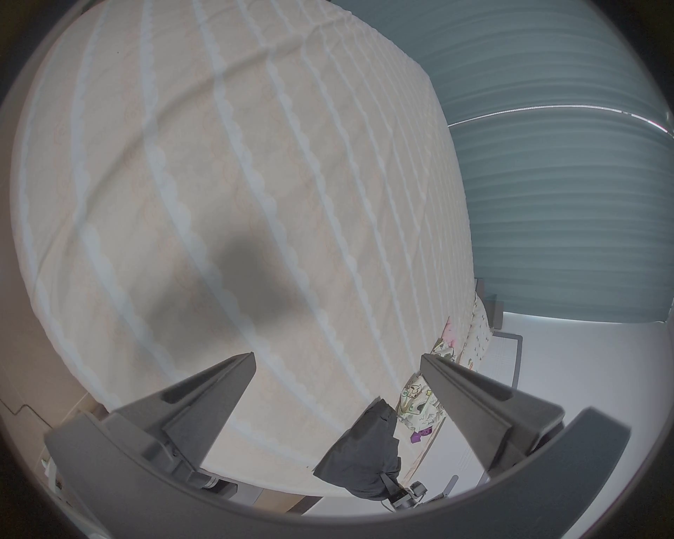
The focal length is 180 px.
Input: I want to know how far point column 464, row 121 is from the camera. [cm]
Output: 85.6 centimetres.
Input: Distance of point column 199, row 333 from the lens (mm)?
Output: 128 millimetres.
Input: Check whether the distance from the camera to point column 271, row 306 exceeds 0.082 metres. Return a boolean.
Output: True
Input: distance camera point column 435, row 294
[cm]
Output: 50.2 centimetres.
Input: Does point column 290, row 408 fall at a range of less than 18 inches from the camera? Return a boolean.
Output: True
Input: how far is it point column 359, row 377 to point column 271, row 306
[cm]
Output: 20.6 centimetres.
